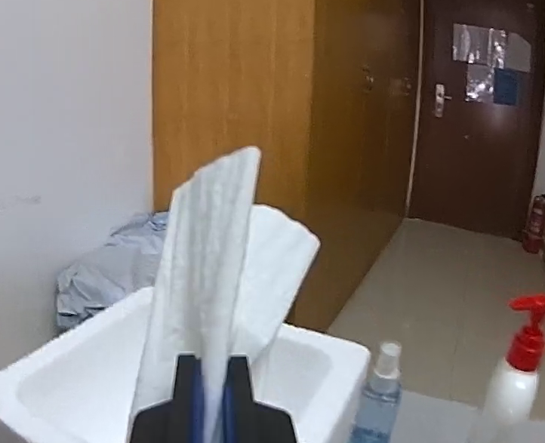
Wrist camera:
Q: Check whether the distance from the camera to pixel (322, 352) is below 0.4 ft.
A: no
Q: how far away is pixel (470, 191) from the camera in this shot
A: 11.7 ft
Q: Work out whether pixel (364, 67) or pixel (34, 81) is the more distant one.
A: pixel (364, 67)
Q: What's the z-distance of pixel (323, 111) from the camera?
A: 4.8 ft
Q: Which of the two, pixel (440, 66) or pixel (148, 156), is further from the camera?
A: pixel (440, 66)
